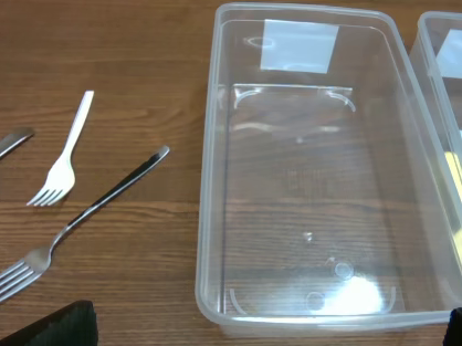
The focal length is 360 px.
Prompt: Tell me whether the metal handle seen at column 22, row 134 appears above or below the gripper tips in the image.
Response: above

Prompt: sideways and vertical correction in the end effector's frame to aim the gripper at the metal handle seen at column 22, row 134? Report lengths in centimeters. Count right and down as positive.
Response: [-26.2, 3.7]

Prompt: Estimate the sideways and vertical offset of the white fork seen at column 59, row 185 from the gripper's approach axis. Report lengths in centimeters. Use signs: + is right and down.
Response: [-20.6, 7.3]

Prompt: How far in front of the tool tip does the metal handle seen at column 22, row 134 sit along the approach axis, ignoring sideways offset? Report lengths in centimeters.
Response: 28.9

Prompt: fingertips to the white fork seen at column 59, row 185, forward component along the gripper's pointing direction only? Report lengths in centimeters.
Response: 24.1

